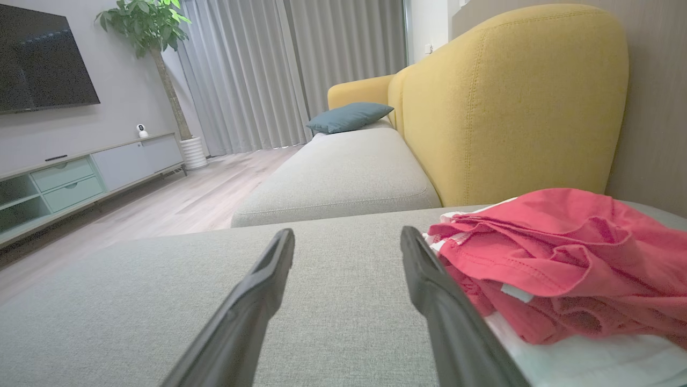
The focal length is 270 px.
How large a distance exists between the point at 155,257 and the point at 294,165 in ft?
1.903

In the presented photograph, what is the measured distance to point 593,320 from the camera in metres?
0.171

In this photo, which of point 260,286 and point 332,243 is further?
point 332,243

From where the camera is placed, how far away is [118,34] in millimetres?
2628

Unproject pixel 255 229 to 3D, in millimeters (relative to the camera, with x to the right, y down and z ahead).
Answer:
(-163, 27, 485)

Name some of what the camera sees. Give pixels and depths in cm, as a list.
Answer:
- yellow backrest [510,101]: 46.5 cm

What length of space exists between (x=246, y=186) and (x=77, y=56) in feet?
6.108

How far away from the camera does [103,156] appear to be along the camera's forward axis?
2.085 meters

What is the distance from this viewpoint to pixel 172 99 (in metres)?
3.117

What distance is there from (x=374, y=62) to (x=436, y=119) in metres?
3.199

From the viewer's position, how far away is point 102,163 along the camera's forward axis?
6.803 ft

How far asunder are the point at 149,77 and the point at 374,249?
152.33 inches

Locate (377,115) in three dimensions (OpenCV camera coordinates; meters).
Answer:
(0.219, -0.647, 1.718)

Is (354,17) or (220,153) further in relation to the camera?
(220,153)

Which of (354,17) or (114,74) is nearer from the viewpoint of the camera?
(114,74)

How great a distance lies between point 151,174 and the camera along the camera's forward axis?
255.2 cm

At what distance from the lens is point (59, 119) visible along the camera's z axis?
2.043 m

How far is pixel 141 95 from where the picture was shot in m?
2.869
